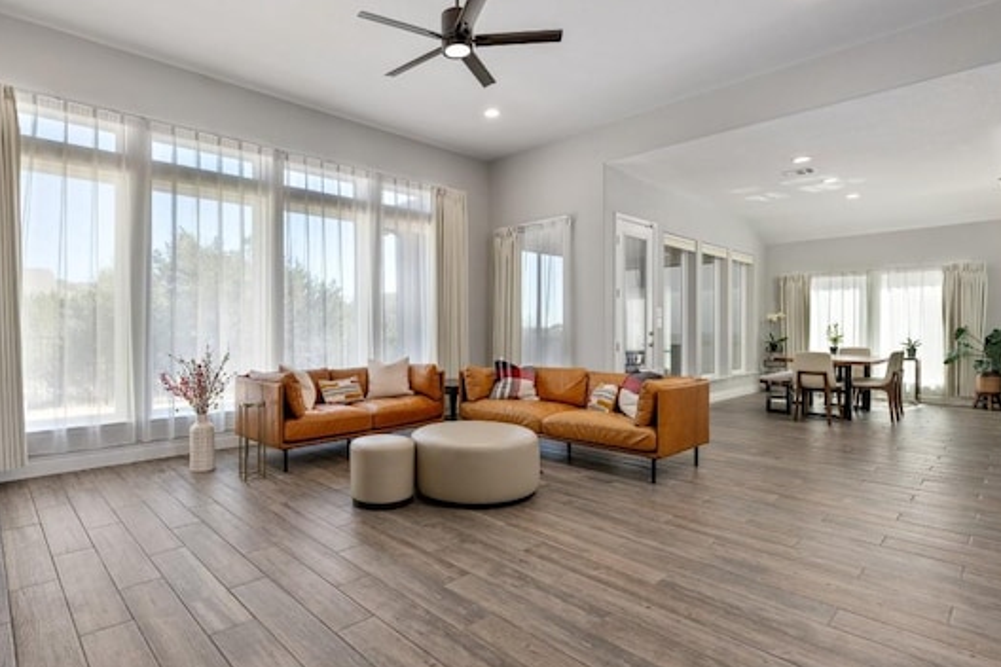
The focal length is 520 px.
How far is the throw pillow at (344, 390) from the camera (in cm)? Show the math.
Endpoints: (320, 394), (362, 389)
Physical span ≈ 40.5 cm
Apparent span = √((362 - 320)² + (394 - 389)²) = 42 px
Depth = focal length × physical span / apparent span = 520 × 40.5 / 42 = 501.4 cm
